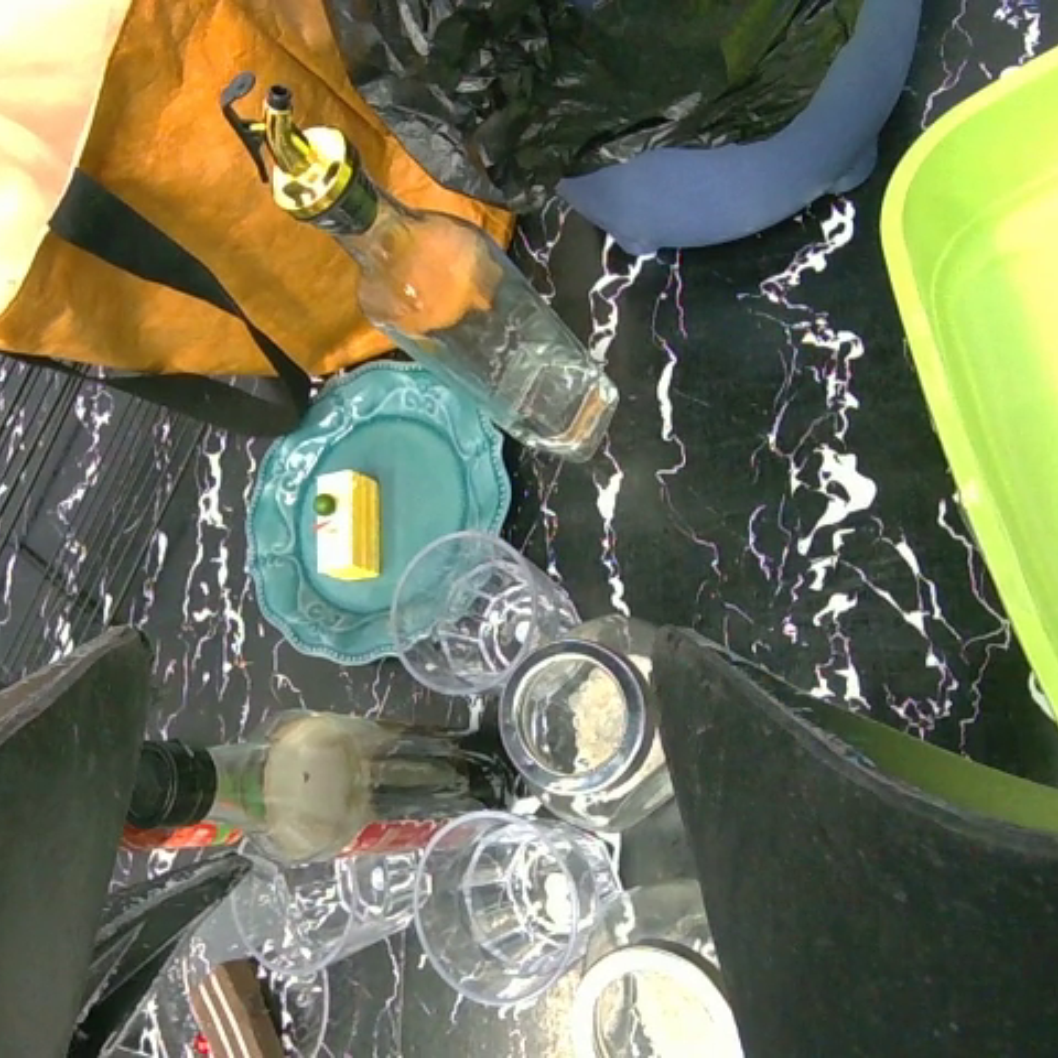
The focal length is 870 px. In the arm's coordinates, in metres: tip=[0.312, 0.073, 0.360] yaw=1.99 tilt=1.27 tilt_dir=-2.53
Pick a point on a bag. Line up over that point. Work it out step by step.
Bag: at (89, 219)
Going straight down, the gripper lands at: (778, 773)
Offset right in the image ≈ -0.233 m
Offset up in the image ≈ 0.254 m
Image right, in the arm's axes = (cos(yaw), sin(yaw)) = (cos(1.99), sin(1.99)) = (-0.407, 0.913)
Image up, in the arm's axes = (-sin(yaw), cos(yaw)) = (-0.913, -0.407)
Move = offset right · image right + offset up · image up = -0.233 · (-0.407, 0.913) + 0.254 · (-0.913, -0.407) = (-0.137, -0.316) m
Goal = tip + move = (0.312, 0.073) + (-0.137, -0.316) = (0.175, -0.243) m
Distance to move = √((-0.137)² + (-0.316)²) = 0.344 m
Lined up before the move (within 0.02 m)? 0.344 ≥ 0.02, so no
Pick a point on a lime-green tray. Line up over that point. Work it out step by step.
Lime-green tray: at (995, 221)
Going straight down, the gripper lands at: (778, 773)
Offset right in the image ≈ 0.141 m
Offset up in the image ≈ 0.253 m
Image right, in the arm's axes = (cos(yaw), sin(yaw)) = (cos(1.99), sin(1.99)) = (-0.407, 0.913)
Image up, in the arm's axes = (-sin(yaw), cos(yaw)) = (-0.913, -0.407)
Move = offset right · image right + offset up · image up = 0.141 · (-0.407, 0.913) + 0.253 · (-0.913, -0.407) = (-0.288, 0.026) m
Goal = tip + move = (0.312, 0.073) + (-0.288, 0.026) = (0.024, 0.099) m
Distance to move = √((-0.288)² + 0.026²) = 0.289 m
Lined up before the move (within 0.02 m)? 0.289 ≥ 0.02, so no
